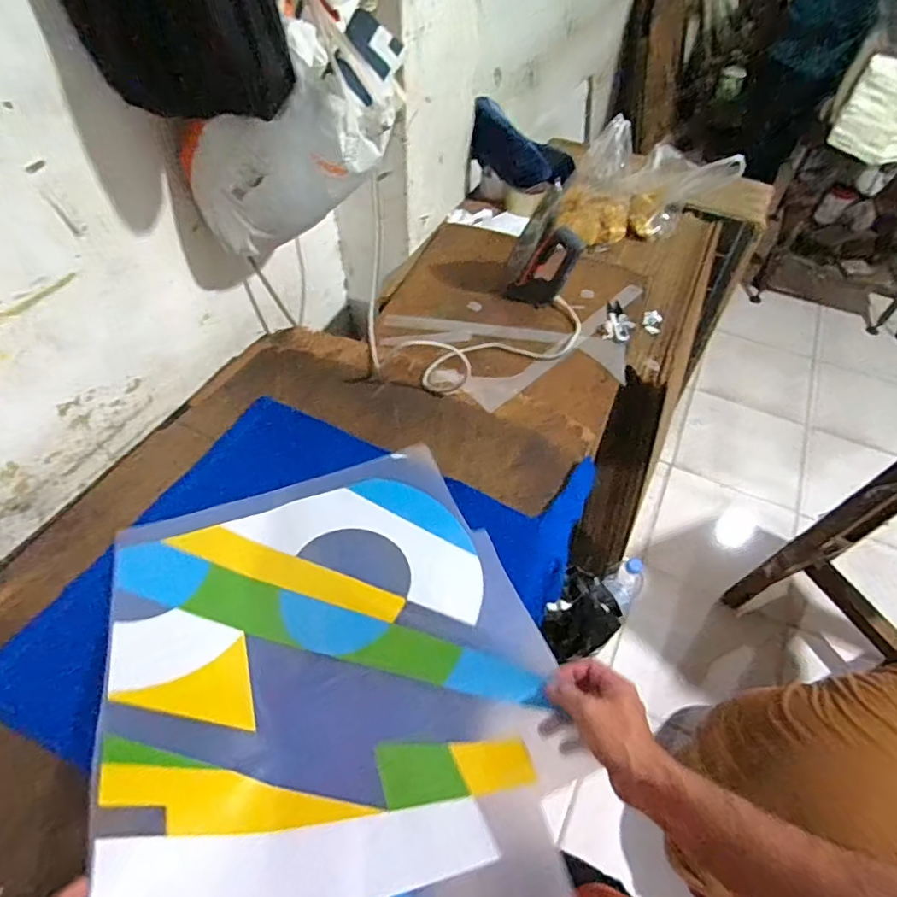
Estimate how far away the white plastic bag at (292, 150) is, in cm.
73.4
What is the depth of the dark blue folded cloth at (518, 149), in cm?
123.7
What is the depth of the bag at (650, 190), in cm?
117.9
